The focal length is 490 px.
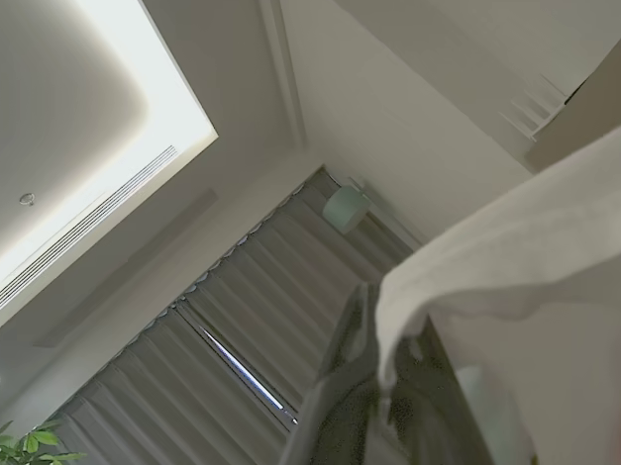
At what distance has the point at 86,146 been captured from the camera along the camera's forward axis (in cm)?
261.1

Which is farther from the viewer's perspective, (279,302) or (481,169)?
(279,302)

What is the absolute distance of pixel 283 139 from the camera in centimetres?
363.7

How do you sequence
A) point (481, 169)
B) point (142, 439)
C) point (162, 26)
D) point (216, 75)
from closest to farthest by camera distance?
1. point (481, 169)
2. point (162, 26)
3. point (216, 75)
4. point (142, 439)

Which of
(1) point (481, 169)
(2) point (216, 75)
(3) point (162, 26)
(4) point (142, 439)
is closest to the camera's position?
(1) point (481, 169)

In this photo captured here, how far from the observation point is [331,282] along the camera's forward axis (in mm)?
3570

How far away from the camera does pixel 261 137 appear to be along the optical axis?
3.409m

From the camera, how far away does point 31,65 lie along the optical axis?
2103 millimetres

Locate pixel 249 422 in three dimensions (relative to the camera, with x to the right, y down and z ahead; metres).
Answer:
(-0.418, 1.318, 3.353)

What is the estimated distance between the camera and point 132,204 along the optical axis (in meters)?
2.940

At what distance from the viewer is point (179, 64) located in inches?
96.62

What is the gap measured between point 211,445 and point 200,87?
2.319m

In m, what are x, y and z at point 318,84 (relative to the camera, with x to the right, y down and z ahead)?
(0.051, -0.803, 2.689)

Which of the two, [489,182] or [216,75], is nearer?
[489,182]

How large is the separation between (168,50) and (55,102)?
21.50 inches

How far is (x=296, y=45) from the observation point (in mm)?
2553

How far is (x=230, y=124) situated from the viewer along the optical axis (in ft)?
10.036

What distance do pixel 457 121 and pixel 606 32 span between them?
1.980ft

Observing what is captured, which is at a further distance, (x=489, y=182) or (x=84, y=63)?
(x=84, y=63)

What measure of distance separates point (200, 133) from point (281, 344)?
5.031ft

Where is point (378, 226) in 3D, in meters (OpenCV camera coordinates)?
(0.525, -0.050, 3.664)

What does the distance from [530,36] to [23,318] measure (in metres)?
3.036

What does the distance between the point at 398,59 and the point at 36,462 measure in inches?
108.90
